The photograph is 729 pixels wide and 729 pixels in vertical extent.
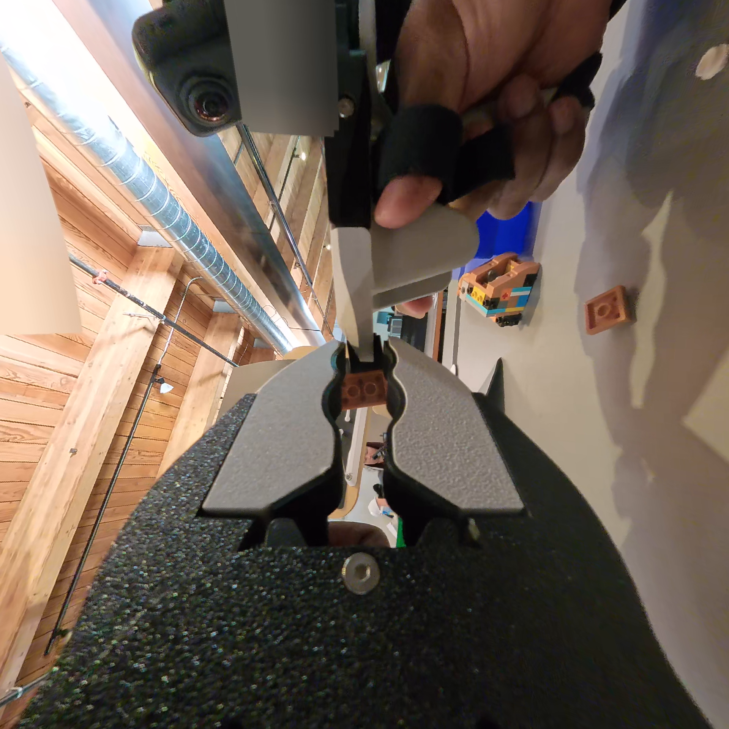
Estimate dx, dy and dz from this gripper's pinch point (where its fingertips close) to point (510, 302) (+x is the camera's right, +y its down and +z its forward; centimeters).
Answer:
(11.1, -3.7, 8.7)

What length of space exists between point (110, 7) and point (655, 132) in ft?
8.97

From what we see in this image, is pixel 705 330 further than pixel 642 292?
No

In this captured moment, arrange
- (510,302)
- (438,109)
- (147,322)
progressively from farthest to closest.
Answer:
(147,322) → (510,302) → (438,109)

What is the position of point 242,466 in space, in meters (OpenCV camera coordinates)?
(-0.029, 0.024, 0.072)

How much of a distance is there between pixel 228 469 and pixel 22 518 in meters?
3.25

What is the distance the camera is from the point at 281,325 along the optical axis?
180.13 inches

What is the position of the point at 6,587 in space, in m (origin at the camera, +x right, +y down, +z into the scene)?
(-2.312, 1.437, 1.974)

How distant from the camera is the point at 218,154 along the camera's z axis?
2295mm

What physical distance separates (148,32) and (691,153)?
0.21 m

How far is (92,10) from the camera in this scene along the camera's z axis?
62.66 inches

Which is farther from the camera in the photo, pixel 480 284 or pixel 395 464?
pixel 480 284

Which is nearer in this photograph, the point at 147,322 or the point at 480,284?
the point at 480,284

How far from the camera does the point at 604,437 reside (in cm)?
13.0

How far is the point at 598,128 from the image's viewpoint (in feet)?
0.54

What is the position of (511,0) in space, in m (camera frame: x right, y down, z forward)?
(0.050, -0.123, 0.104)

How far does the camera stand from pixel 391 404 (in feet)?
0.35

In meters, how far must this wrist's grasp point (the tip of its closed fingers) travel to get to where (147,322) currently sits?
3.08

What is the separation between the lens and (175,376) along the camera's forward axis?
3490 mm

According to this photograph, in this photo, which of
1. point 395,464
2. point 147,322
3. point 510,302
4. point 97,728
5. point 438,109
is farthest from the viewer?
point 147,322

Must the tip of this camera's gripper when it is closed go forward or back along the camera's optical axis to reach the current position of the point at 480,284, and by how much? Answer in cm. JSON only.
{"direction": "forward", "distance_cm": 9.2}

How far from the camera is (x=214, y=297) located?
4.03m

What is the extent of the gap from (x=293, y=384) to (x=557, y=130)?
152mm

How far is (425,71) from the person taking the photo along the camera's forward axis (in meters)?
0.11

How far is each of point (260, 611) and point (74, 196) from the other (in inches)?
132.34

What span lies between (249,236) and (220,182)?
0.62 meters

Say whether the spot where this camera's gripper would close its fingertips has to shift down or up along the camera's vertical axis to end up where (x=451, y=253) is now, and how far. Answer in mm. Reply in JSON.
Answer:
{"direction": "up", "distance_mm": 36}
